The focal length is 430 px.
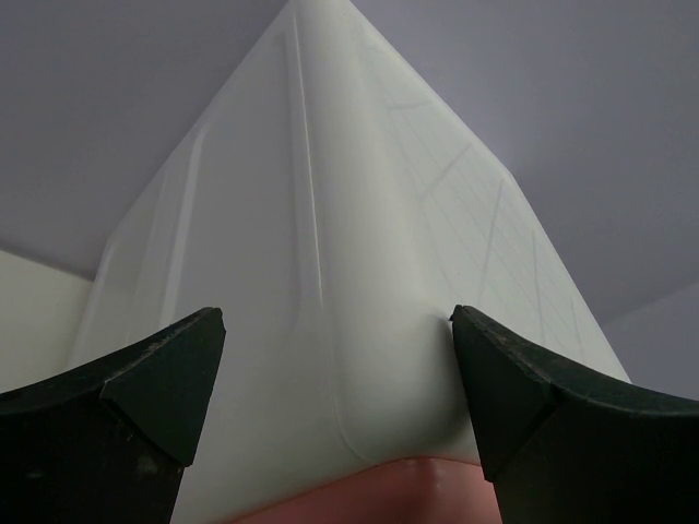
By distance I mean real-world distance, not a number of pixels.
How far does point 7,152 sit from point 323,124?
0.415 m

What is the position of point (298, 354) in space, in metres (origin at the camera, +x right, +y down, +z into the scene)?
(-0.019, 0.031, 0.153)

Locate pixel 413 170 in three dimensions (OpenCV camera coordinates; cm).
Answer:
(3.3, -5.2, 22.9)

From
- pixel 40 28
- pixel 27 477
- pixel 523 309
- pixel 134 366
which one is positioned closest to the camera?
pixel 27 477

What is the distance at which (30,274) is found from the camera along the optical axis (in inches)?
20.05

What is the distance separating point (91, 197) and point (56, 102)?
12.0 cm

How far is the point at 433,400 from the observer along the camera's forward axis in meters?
0.126

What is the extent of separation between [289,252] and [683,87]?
0.526m

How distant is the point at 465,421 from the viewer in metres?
0.130

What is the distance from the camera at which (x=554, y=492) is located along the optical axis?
7.6 centimetres

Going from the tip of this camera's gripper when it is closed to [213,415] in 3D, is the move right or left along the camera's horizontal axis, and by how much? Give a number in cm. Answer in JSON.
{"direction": "left", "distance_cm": 5.0}

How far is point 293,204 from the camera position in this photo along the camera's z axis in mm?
195

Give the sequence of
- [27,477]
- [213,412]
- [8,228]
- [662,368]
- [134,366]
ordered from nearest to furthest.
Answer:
[27,477], [134,366], [213,412], [8,228], [662,368]

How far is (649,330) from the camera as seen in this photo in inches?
31.10

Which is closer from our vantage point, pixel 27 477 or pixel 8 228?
pixel 27 477

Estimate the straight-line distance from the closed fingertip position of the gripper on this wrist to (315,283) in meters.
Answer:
0.018

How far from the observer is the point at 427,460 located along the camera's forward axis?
12.9 centimetres

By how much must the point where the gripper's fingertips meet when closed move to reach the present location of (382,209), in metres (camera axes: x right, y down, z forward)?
(0.018, -0.040, 0.023)

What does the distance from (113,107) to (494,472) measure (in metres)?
0.462

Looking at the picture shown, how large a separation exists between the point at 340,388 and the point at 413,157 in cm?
15.3

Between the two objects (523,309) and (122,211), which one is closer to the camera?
(523,309)

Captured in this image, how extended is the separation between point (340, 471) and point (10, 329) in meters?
0.496

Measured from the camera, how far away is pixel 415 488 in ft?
0.421

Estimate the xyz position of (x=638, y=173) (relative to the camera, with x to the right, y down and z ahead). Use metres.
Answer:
(0.383, -0.127, 0.566)

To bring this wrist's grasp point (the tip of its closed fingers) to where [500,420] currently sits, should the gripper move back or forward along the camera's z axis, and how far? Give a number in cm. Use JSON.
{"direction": "back", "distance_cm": 4.7}

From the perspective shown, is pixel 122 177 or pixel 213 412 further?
pixel 122 177

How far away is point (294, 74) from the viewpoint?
24.9cm
